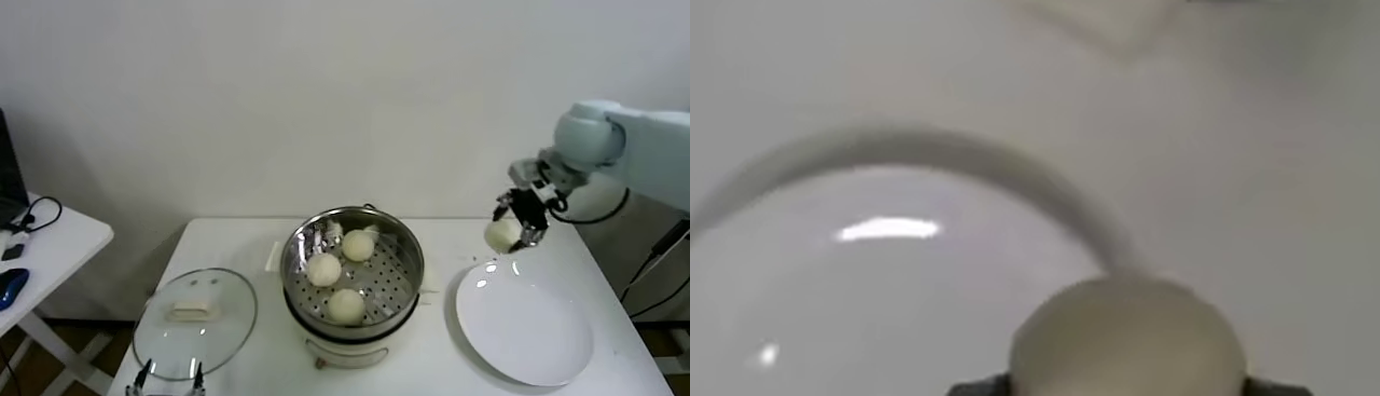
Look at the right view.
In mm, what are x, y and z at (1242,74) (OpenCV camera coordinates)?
(137, -81, 501)

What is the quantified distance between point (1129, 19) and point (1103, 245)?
0.725ft

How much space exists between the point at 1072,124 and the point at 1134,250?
0.296ft

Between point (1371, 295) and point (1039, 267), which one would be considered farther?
point (1371, 295)

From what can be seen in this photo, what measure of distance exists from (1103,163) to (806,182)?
178mm

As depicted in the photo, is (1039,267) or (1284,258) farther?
(1284,258)

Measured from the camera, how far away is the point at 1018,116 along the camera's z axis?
482 mm

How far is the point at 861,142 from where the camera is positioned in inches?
18.52

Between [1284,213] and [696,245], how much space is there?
36.0cm

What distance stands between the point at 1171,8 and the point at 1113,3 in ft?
0.08

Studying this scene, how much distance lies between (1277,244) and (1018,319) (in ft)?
0.59

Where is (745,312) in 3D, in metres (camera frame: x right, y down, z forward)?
(-0.165, 0.066, 0.453)

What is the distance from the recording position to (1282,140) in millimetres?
506

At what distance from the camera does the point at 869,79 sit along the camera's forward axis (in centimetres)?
47.0

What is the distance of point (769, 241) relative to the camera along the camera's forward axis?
44.6 centimetres

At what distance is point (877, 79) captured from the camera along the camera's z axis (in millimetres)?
471

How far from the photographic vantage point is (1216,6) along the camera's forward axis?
498 mm

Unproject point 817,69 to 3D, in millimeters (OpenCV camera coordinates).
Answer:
(-127, -76, 467)

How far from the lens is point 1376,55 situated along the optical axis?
514 millimetres

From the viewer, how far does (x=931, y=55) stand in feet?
1.56
